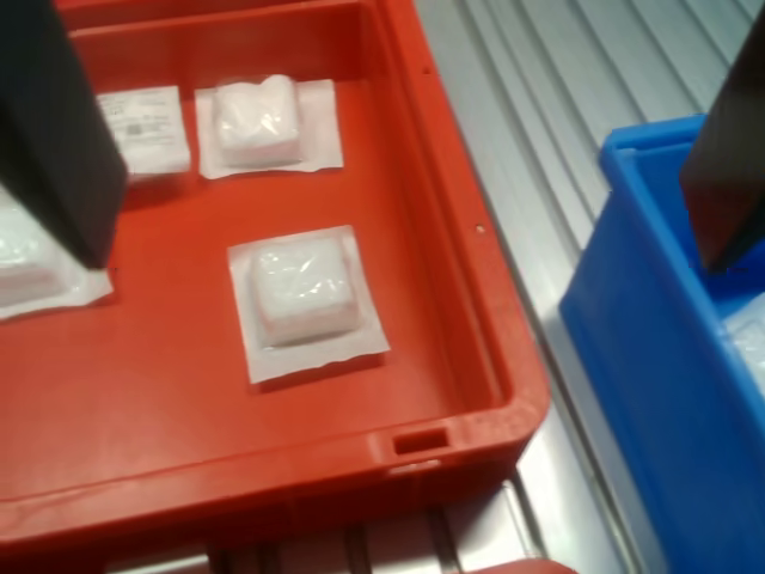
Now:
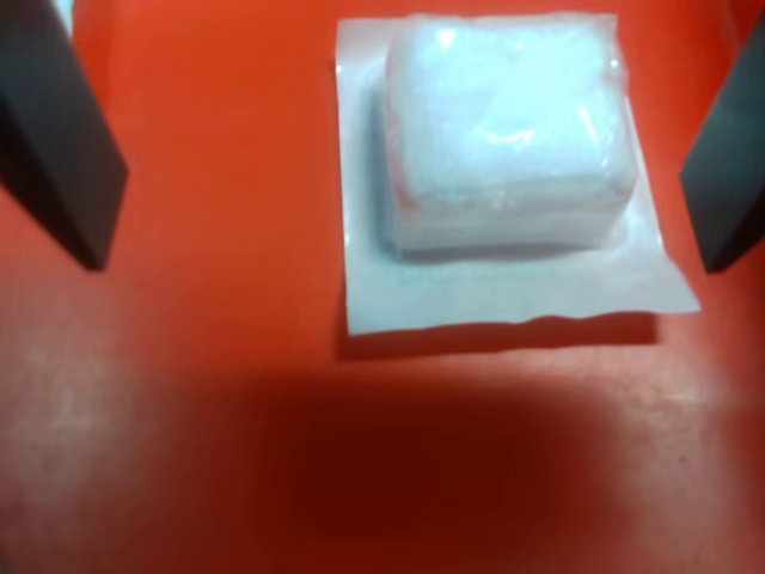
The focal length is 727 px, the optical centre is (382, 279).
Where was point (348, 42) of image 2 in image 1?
[233, 256]
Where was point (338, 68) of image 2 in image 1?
[231, 268]
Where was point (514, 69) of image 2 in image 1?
[302, 265]
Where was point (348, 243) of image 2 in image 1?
[246, 344]
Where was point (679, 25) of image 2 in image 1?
[383, 223]
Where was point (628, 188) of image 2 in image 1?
[353, 305]
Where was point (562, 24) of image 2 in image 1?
[321, 242]
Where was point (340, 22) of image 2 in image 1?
[228, 248]
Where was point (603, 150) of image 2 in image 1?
[338, 292]
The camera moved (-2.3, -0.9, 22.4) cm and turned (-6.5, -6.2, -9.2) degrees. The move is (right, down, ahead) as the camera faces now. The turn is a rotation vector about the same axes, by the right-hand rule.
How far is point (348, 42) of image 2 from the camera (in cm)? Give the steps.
Match in image 1: (233, 256)
Lens distortion: small
Without the rotation = (233, 256) rotated by (6.5, 6.2, 9.2) degrees = (324, 157)
Shift in y = 157 - 42 = 115 px
Pixels from centre = 157 - 279 = -122 px
Depth = (focal length × move down - pixels from centre × move ahead) / shift = (727 × (-0.9) - (-122) × 22.4) / 115 = (-654.3 - (-2732.8)) / 115 = 2078.5 / 115 = 18.1 cm
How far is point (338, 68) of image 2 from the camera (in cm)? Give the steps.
Match in image 1: (231, 268)
Lens distortion: small
Without the rotation = (231, 268) rotated by (6.5, 6.2, 9.2) degrees = (320, 168)
Shift in y = 168 - 68 = 100 px
Pixels from centre = 168 - 279 = -111 px
Depth = (focal length × move down - pixels from centre × move ahead) / shift = (727 × (-0.9) - (-111) × 22.4) / 100 = (-654.3 - (-2486.4)) / 100 = 1832.1 / 100 = 18.3 cm
